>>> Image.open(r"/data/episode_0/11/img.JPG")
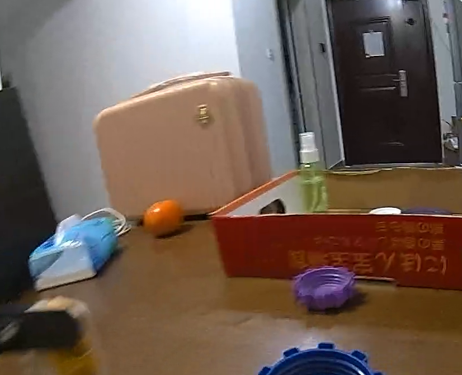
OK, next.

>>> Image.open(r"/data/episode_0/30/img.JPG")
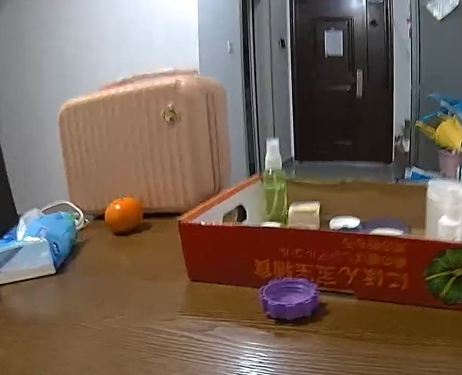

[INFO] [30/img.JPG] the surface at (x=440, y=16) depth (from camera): 102.8 inches.
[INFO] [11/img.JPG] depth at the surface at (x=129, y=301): 17.7 inches.
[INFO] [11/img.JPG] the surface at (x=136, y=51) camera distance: 129.9 inches.
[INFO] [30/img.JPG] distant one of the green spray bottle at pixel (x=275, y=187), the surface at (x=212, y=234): The green spray bottle at pixel (x=275, y=187).
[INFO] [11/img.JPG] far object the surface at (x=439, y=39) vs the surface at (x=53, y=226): The surface at (x=439, y=39).
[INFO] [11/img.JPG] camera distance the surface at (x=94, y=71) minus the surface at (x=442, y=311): 128.9 inches.
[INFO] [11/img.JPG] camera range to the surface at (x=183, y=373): 11.5 inches.
